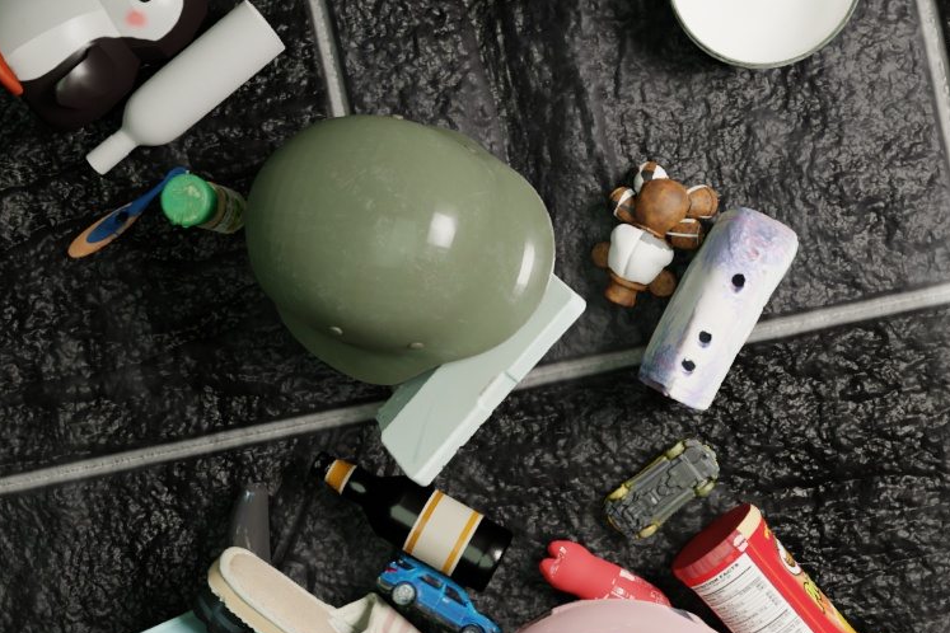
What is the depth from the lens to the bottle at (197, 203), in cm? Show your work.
Edge pixels: (159, 196), (244, 209)
True size across the view ≈ 7.3 cm
Apparent size = √((244 − 159)² + (209 − 196)²) = 86 px
Focal length ≈ 1170 px
Distance from the camera = focal length × true size ÷ apparent size = 1170 × 7.3 ÷ 86 = 99.3 cm
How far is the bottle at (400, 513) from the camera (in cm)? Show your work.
Edge pixels: (315, 460), (499, 563)
True size across the view ≈ 18.2 cm
Apparent size = √((499 − 315)² + (563 − 460)²) = 211 px
Distance from the camera = focal length × true size ÷ apparent size = 1170 × 18.2 ÷ 211 = 100.9 cm
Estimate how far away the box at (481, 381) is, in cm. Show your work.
Edge pixels: (557, 277), (395, 459)
True size across the view ≈ 20.1 cm
Apparent size = √((557 − 395)² + (459 − 277)²) = 244 px
Distance from the camera = focal length × true size ÷ apparent size = 1170 × 20.1 ÷ 244 = 96.4 cm
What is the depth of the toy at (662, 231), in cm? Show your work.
Edge pixels: (676, 180), (612, 303)
True size across the view ≈ 11.5 cm
Apparent size = √((676 − 612)² + (303 − 180)²) = 139 px
Distance from the camera = focal length × true size ÷ apparent size = 1170 × 11.5 ÷ 139 = 96.8 cm
